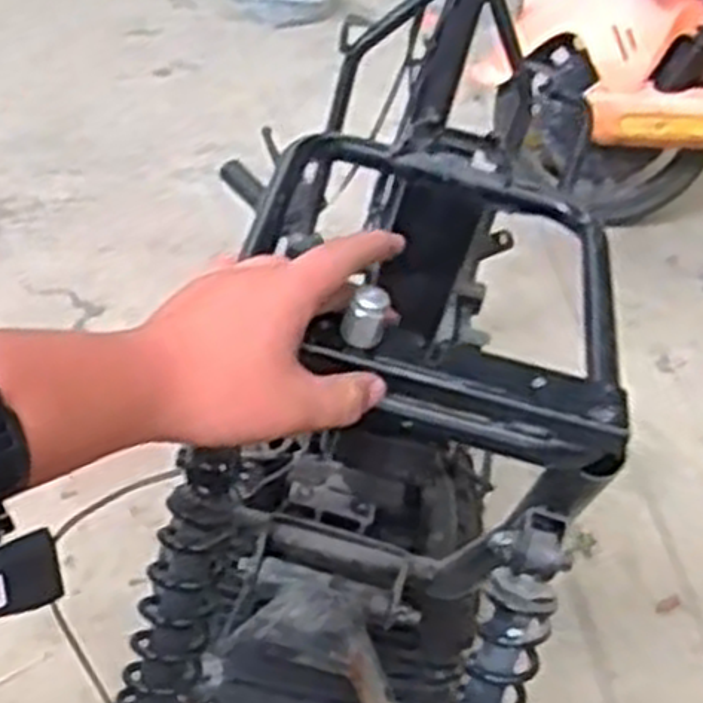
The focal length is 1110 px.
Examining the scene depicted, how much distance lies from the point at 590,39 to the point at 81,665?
1.294 metres

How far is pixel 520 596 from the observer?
2.063 ft

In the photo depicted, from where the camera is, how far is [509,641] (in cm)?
63.7

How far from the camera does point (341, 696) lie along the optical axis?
3.458ft

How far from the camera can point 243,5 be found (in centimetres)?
264.3

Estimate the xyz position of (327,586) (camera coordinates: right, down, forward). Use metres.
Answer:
(-0.019, 0.187, 0.873)

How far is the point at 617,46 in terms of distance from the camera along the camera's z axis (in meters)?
1.857

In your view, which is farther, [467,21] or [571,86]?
[571,86]

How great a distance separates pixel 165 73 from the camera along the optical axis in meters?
2.343

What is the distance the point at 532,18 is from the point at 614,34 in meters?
0.137

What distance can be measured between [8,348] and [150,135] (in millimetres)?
1779

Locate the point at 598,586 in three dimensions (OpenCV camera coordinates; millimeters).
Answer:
(292, 280, 1323)

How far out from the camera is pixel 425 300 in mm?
805

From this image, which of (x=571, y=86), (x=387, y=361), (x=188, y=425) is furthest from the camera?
(x=571, y=86)

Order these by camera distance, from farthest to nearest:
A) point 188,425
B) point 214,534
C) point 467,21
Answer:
point 467,21 → point 214,534 → point 188,425

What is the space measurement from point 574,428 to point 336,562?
0.382 metres

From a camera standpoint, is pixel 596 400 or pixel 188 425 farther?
pixel 596 400

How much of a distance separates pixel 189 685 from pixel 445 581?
0.928 ft

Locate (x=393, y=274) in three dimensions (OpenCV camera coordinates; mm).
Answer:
(29, -53, 795)

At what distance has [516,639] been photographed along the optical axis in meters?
0.636

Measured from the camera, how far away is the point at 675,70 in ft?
6.036

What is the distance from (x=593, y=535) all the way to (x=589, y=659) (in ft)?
0.709
